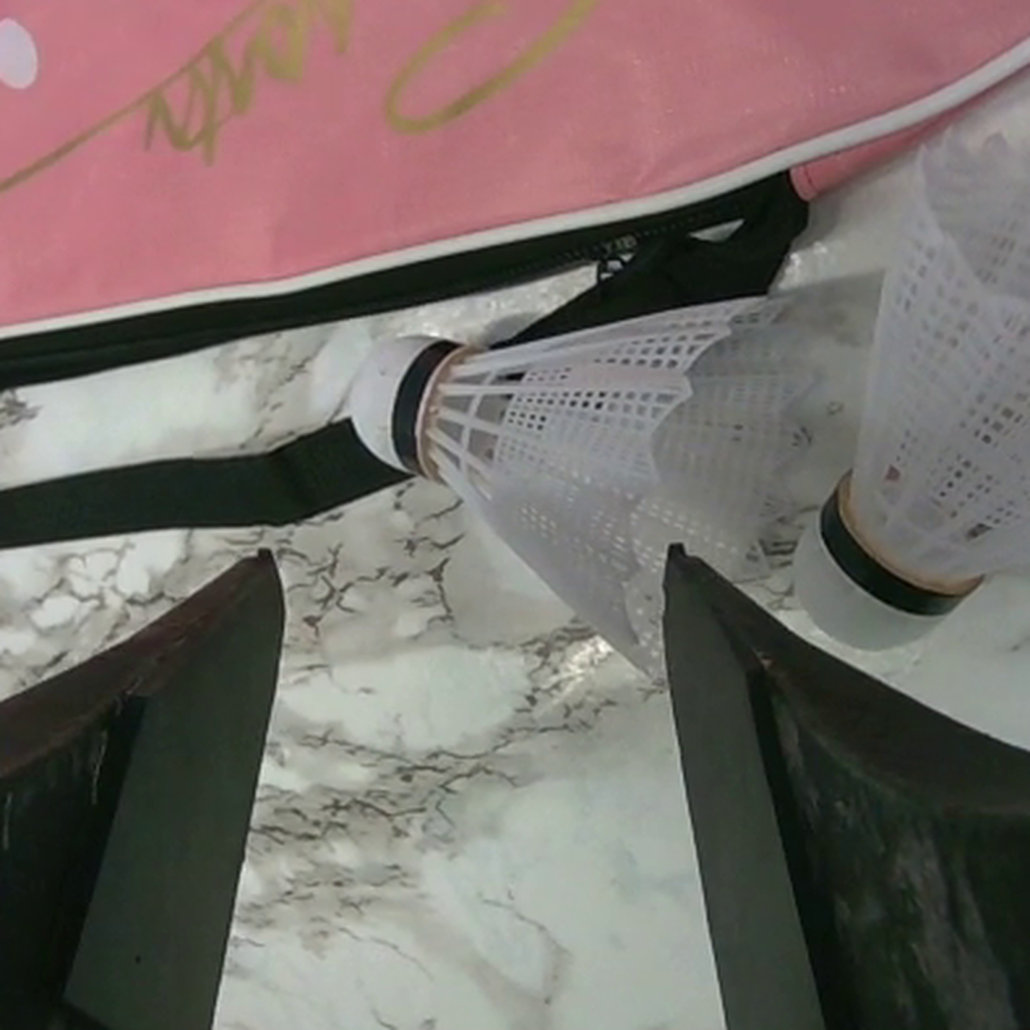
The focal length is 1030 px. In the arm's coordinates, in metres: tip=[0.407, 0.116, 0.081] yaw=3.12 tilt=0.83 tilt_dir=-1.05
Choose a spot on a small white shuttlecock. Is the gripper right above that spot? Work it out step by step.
Small white shuttlecock: pixel (606, 444)
Going straight down, the gripper lands at: (558, 537)
Offset right in the image ≈ 0.010 m
Offset up in the image ≈ 0.017 m
Image right, in the arm's axes = (cos(yaw), sin(yaw)) = (cos(3.12), sin(3.12)) = (-1.000, 0.022)
Image up, in the arm's axes = (-sin(yaw), cos(yaw)) = (-0.022, -1.000)
Move = offset right × image right + offset up × image up = 0.010 × (-1.000, 0.022) + 0.017 × (-0.022, -1.000) = (-0.010, -0.017) m
New position = tip + move = (0.407, 0.116) + (-0.010, -0.017) = (0.397, 0.099) m
Length of the move = √((-0.010)² + (-0.017)²) = 0.01972 m
Lined up (within 0.02 m)? 0.01972 < 0.02, so yes
